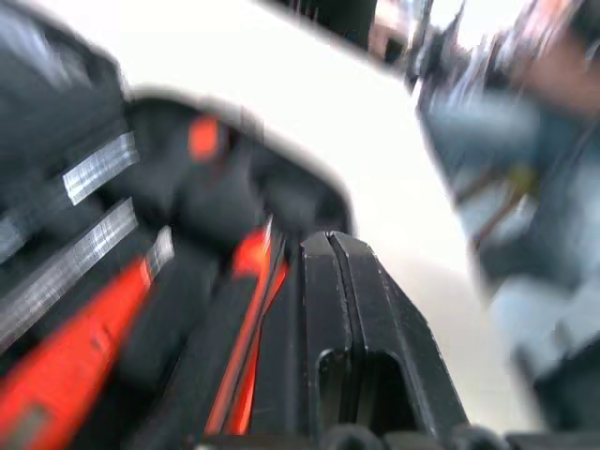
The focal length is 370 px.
Question: how far is the spot at pixel [29, 304] from the spot at pixel [305, 242] in real life
Report lengths in millimeters.
Answer: 97 mm

Question: The spot at pixel [53, 412]: more than 200 mm from the lens or not? (Y/N)
Answer: N

Question: how far away is the spot at pixel [275, 244] from the camera in this shot
Report lengths in millimeters.
Answer: 143 mm

Question: What's the camera's distance to the spot at pixel [66, 69] (millimeters)?
Answer: 173 mm

Question: Which is further into the scene, the spot at pixel [305, 242] or the spot at pixel [236, 293]?
Answer: The spot at pixel [236, 293]

Question: Range to the spot at pixel [29, 304] (millimeters)?
Answer: 116 mm

